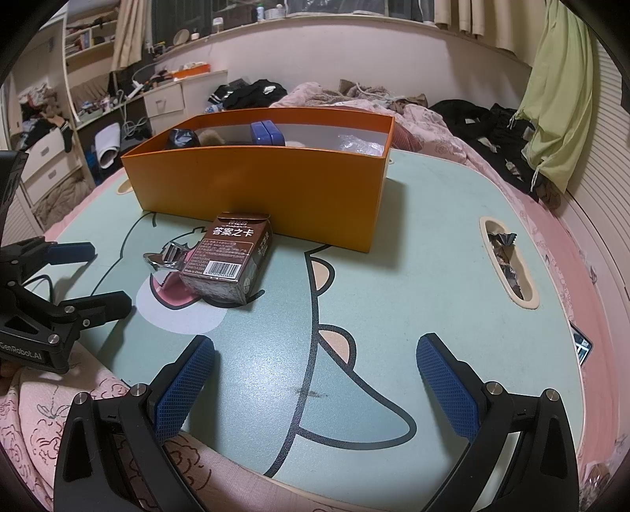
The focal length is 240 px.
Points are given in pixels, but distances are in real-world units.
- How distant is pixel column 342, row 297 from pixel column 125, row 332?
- 156 millimeters
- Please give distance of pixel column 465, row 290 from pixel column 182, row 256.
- 213 millimeters
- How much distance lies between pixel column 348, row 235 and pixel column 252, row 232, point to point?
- 68 millimeters
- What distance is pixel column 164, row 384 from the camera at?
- 73 millimeters
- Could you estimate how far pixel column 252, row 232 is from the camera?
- 164 millimeters
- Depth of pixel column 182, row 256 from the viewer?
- 163 millimeters
